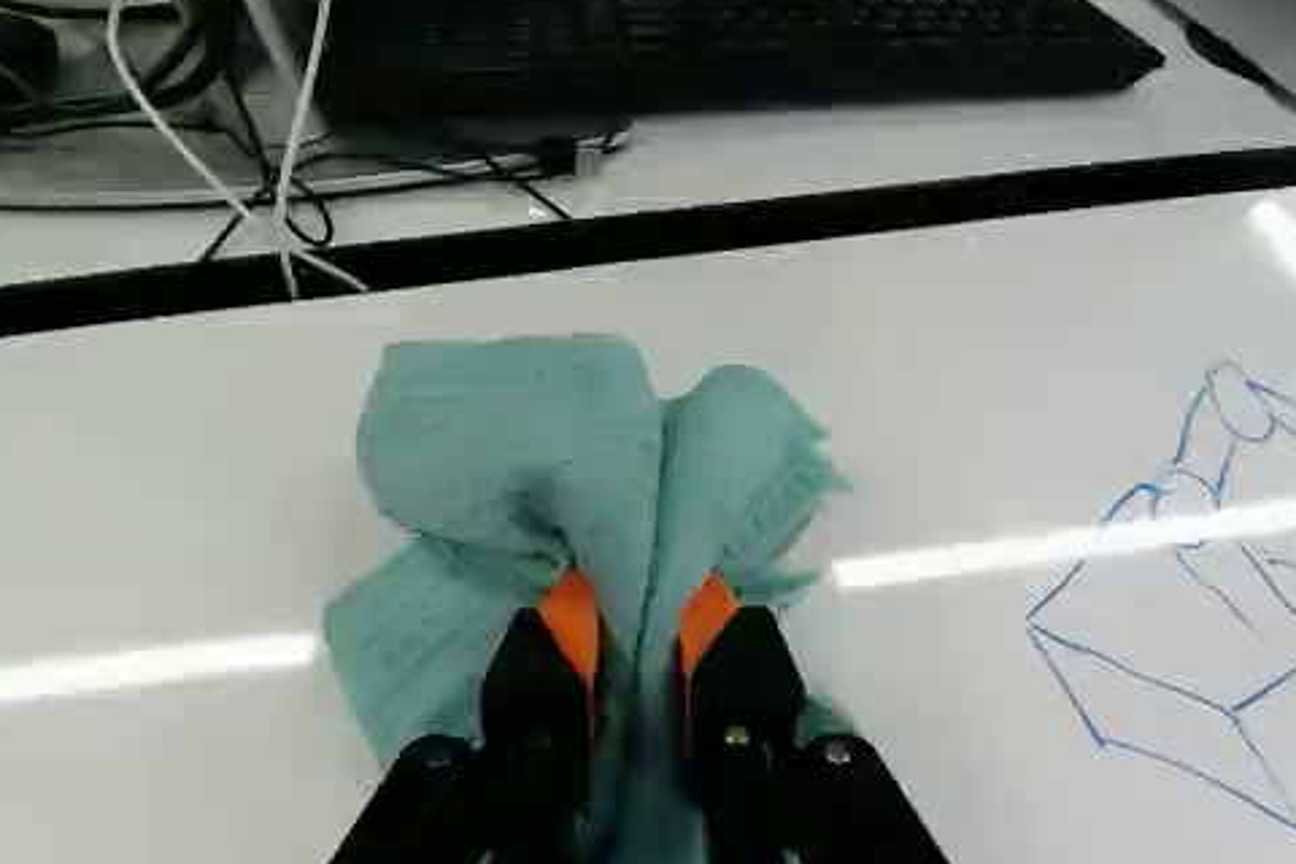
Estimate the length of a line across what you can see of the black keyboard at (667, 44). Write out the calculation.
True span ≈ 42.9 cm
Endpoints: (327, 50), (1134, 36)
Span in the image = √((1134 − 327)² + (50 − 36)²) = 807 px
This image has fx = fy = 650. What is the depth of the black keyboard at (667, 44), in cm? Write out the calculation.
Distance = focal length × true span ÷ span in the image = 650 × 42.9 ÷ 807 = 34.6 cm
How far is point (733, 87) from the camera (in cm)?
33.6
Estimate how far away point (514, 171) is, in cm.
31.9
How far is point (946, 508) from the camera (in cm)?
23.3
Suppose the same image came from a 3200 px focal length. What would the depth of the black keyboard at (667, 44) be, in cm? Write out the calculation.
Distance = focal length × true span ÷ span in the image = 3200 × 42.9 ÷ 807 = 170.1 cm
